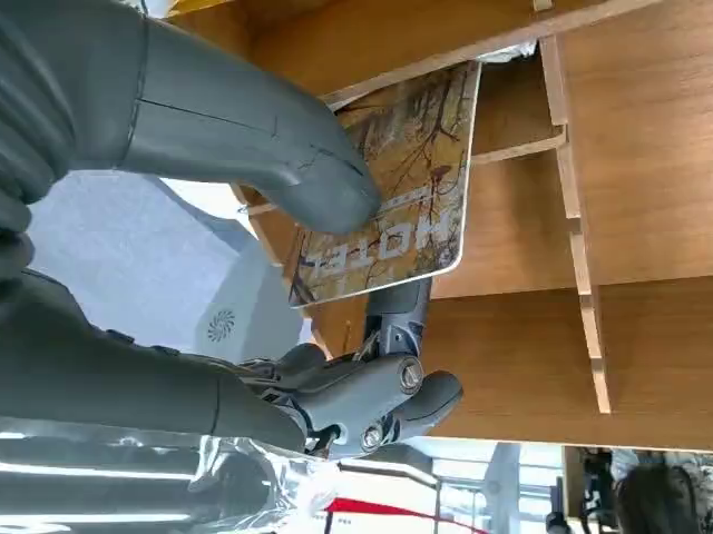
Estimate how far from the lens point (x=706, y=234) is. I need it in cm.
17.1 cm.
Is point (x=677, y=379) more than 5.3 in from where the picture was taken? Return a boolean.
True
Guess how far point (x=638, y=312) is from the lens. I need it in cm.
18.9 cm.
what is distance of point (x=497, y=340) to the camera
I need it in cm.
21.2 cm.
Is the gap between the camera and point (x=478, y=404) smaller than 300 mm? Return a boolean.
True
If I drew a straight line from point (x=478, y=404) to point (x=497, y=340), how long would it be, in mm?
29 mm.
